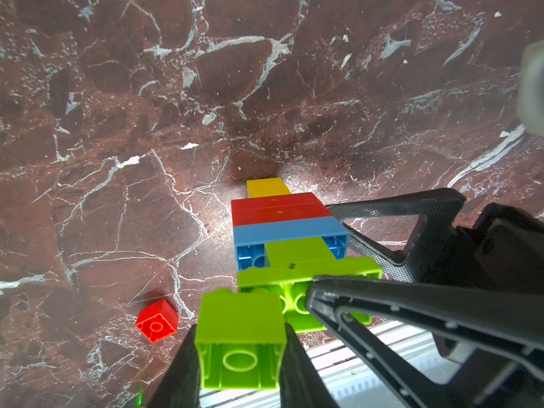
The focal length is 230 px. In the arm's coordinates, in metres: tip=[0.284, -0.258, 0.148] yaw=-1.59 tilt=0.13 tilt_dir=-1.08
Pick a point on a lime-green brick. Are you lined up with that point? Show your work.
Lime-green brick: pixel (241, 318)
Going straight down, the gripper lands at: (241, 333)
Offset right in the picture ≈ 0.000 m
Offset up in the picture ≈ 0.015 m
Picture right, in the arm's axes = (cos(yaw), sin(yaw)) = (cos(-1.59), sin(-1.59)) = (-0.019, -1.000)
Picture up, in the arm's axes = (-sin(yaw), cos(yaw)) = (1.000, -0.019)
Move = offset right × picture right + offset up × picture up = 0.000 × (-0.019, -1.000) + 0.015 × (1.000, -0.019) = (0.015, 0.000) m
Target = tip + move = (0.284, -0.258) + (0.015, 0.000) = (0.299, -0.258) m
Length of the move = √(0.015² + 0.000²) = 0.015 m
Lined up (within 0.02 m)? 0.015 < 0.02, so yes
